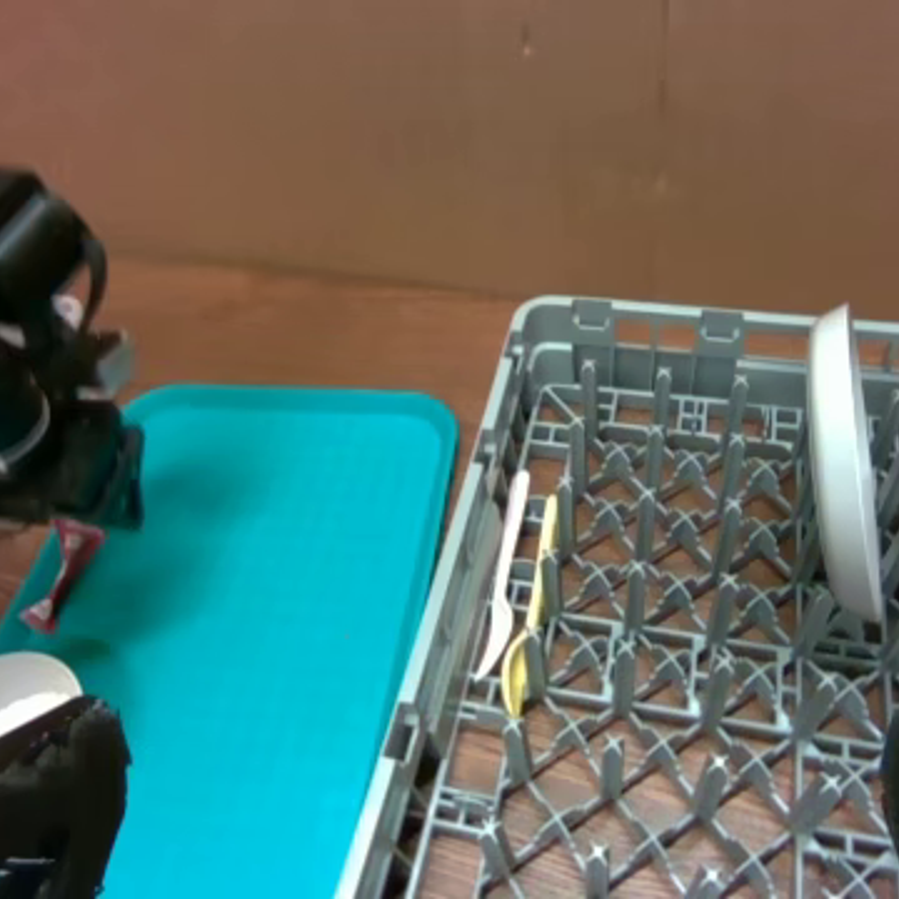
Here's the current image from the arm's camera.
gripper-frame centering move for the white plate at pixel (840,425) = 16 cm right, 8 cm down
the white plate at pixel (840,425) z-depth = 39 cm
